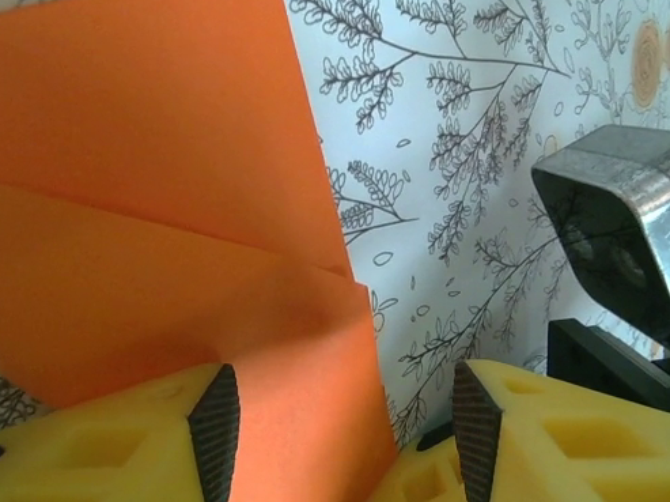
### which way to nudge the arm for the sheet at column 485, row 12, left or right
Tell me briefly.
right

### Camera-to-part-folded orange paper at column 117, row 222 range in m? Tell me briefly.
Maybe 0.079 m.

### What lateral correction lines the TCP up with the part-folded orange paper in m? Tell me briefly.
Just about 0.034 m left.

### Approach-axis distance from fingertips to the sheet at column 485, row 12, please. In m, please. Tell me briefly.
Around 0.080 m to go.

